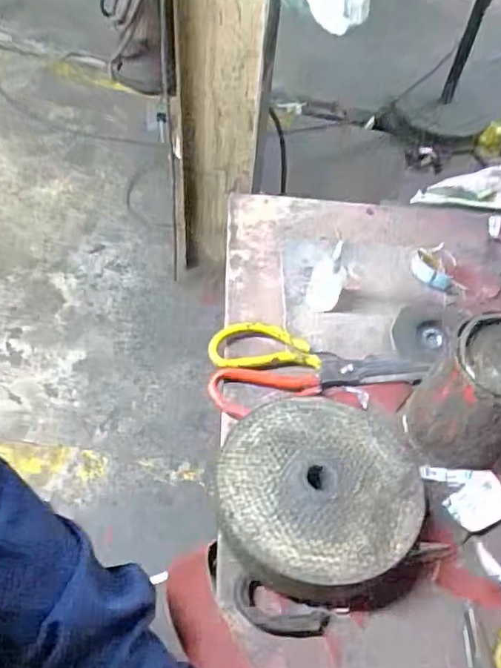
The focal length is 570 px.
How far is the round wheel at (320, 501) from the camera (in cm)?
47.8
